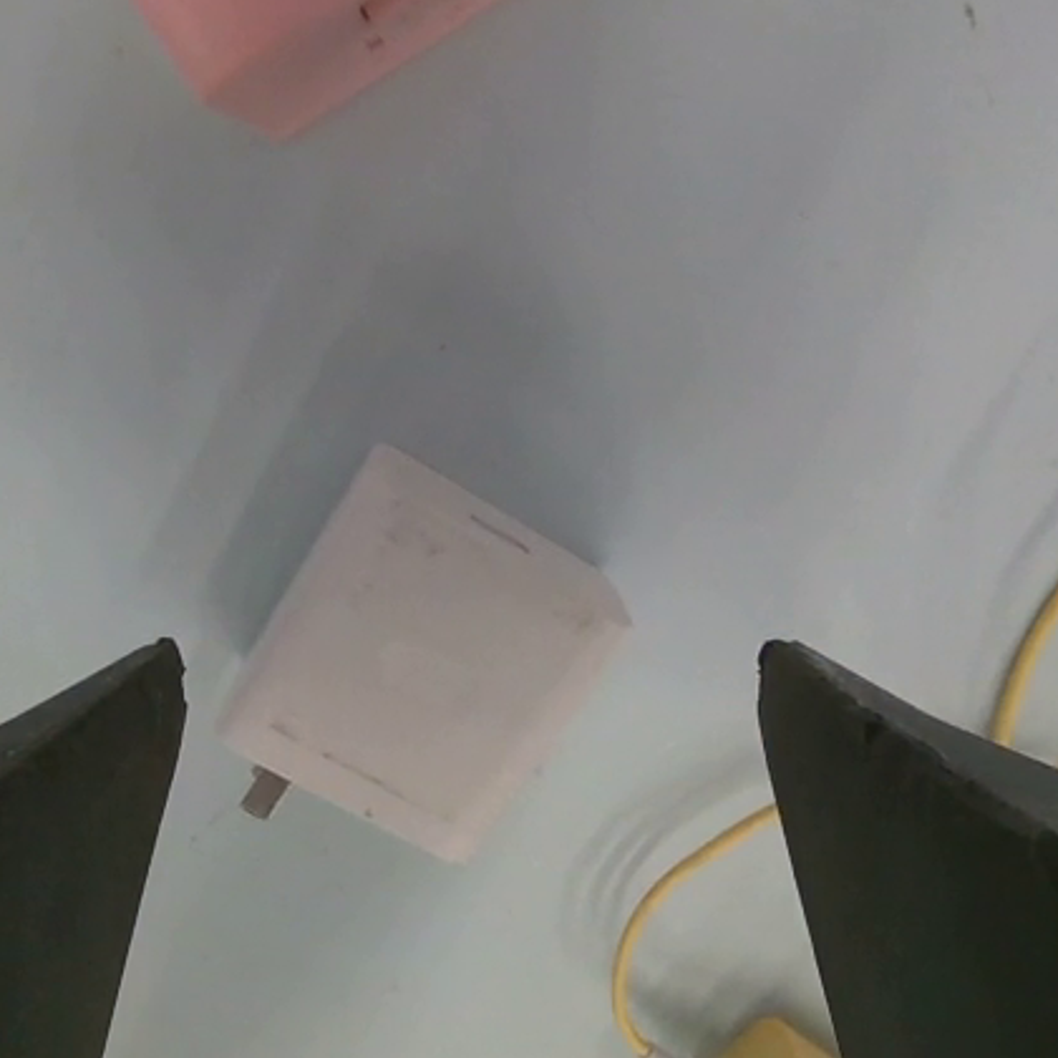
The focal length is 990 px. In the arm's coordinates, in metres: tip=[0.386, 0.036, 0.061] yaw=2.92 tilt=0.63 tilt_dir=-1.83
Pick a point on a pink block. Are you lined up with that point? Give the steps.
Pink block: at (333, 11)
Where the gripper would land if lowered straight down: (466, 626)
Error right in the image ≈ -0.015 m
Error up in the image ≈ 0.086 m
Image right, in the arm's axes = (cos(yaw), sin(yaw)) = (cos(2.92), sin(2.92)) = (-0.976, 0.220)
Image up, in the arm's axes = (-sin(yaw), cos(yaw)) = (-0.220, -0.976)
Move = error right × image right + error up × image up = -0.015 × (-0.976, 0.220) + 0.086 × (-0.220, -0.976) = (-0.004, -0.087) m
New position = tip + move = (0.386, 0.036) + (-0.004, -0.087) = (0.382, -0.051) m
Length of the move = √((-0.004)² + (-0.087)²) = 0.087 m
Lined up (within 0.02 m)? 0.087 ≥ 0.02, so no
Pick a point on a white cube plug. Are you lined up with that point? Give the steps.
White cube plug: at (424, 653)
Where the gripper would land if lowered straight down: (466, 626)
Error right in the image ≈ -0.007 m
Error up in the image ≈ -0.005 m
Image right, in the arm's axes = (cos(yaw), sin(yaw)) = (cos(2.92), sin(2.92)) = (-0.976, 0.220)
Image up, in the arm's axes = (-sin(yaw), cos(yaw)) = (-0.220, -0.976)
Move = error right × image right + error up × image up = -0.007 × (-0.976, 0.220) + (-0.005) × (-0.220, -0.976) = (0.008, 0.003) m
New position = tip + move = (0.386, 0.036) + (0.008, 0.003) = (0.394, 0.039) m
Length of the move = √(0.008² + 0.003²) = 0.009 m
Lined up (within 0.02 m)? 0.009 < 0.02, so yes
